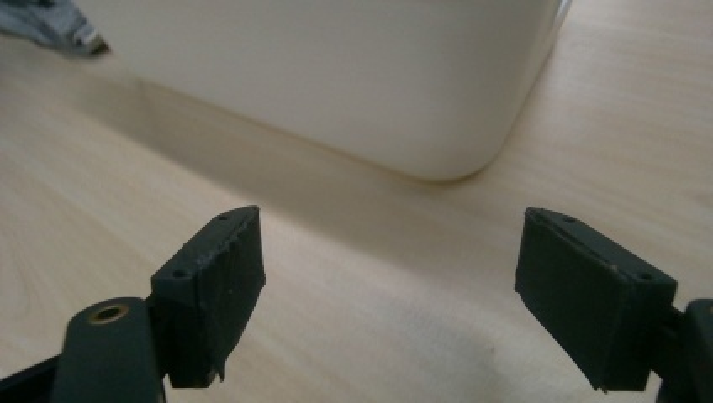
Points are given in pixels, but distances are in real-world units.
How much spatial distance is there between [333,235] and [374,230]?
0.02 meters

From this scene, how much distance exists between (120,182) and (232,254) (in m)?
0.17

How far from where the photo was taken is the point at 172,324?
0.216ft

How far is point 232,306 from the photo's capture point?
0.08 m

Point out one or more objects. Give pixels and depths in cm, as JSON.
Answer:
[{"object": "cloth", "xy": [51, 26], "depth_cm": 29.6}]

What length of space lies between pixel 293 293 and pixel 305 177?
6.2 centimetres

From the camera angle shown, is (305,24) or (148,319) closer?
(148,319)

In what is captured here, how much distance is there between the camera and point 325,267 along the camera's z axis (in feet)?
0.52

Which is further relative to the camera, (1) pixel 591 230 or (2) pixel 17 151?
(2) pixel 17 151

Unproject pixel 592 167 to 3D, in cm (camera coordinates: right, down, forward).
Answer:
(11.2, -1.7, 17.1)

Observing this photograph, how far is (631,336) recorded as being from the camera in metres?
0.07

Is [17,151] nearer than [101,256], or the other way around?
[101,256]

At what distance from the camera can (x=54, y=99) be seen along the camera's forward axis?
26.3 centimetres

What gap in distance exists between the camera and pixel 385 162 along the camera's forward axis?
0.563 feet

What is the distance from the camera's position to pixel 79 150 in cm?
22.7

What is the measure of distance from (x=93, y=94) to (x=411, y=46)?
0.26 meters

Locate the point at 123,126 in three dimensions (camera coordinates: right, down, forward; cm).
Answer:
(-15.0, -4.9, 23.4)

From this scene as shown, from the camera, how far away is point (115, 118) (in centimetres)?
24.1
